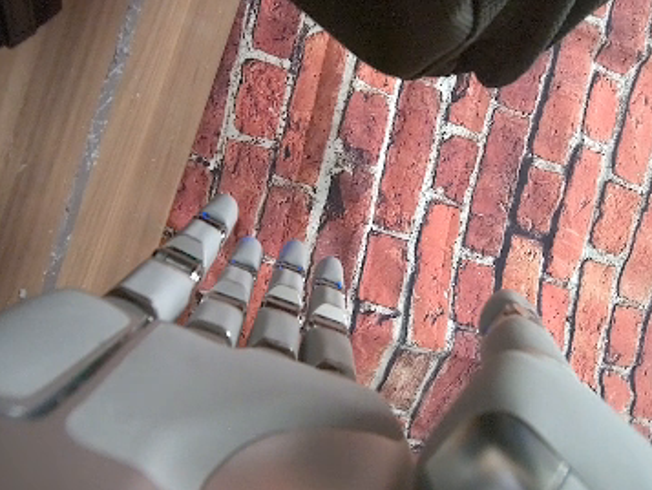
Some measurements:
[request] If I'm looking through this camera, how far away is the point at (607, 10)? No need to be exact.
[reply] 23 in
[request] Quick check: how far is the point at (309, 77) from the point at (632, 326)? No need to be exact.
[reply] 23 in
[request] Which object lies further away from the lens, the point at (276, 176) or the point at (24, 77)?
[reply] the point at (276, 176)
